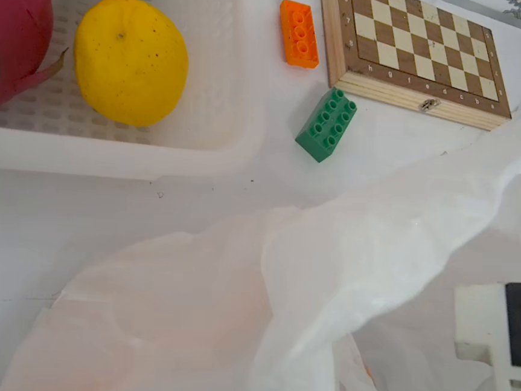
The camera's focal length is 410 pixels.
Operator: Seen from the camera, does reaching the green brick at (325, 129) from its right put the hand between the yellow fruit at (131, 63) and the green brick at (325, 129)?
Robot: no
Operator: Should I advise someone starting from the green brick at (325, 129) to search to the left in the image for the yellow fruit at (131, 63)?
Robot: yes
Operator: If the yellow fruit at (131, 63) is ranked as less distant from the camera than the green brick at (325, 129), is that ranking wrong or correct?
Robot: correct
